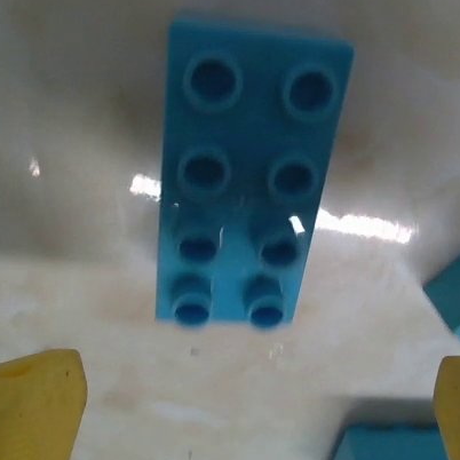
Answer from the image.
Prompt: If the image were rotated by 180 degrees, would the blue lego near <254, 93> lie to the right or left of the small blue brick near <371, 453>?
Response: right

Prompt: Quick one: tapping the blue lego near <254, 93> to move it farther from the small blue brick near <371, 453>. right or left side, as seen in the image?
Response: right

